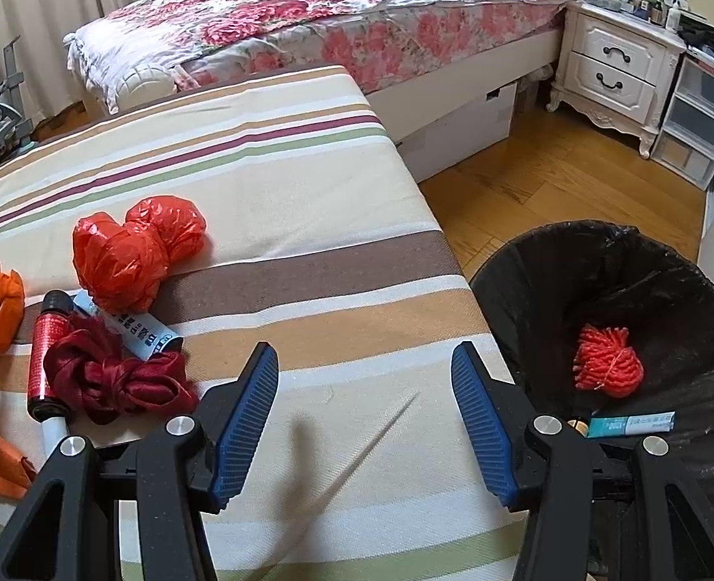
<question>what depth is the bin seen at <615, 290> at
Use cm. Leave out the unit.</question>
<answer>30.0</answer>
<question>Need the farther of the spot at <459, 514> and the spot at <58, 337> from the camera.</question>
<answer>spot at <58, 337></answer>
<question>What's the length of the vector from the bin seen at <615, 290> to the spot at <77, 148> in cm? Leave out the unit.</question>
<answer>54.7</answer>
<question>Which of the spot at <554, 495> and the spot at <77, 148> is at the greater distance from the camera?</question>
<answer>spot at <77, 148></answer>
<question>I'd like the distance from the camera to the spot at <415, 545>. Use cm. Leave out the unit.</question>
<answer>10.5</answer>
<question>I need the actual distance from the spot at <459, 514> to the spot at <58, 337>, not the on-screen one. Use cm. Leave out the unit.</question>
<answer>18.5</answer>
<question>Who's farther from the camera here, the spot at <367, 191> or the spot at <183, 299>?</question>
<answer>spot at <367, 191></answer>
<question>Please estimate how far the spot at <367, 191> lies from the spot at <554, 495>. Use cm. Leave out the unit.</question>
<answer>18.1</answer>
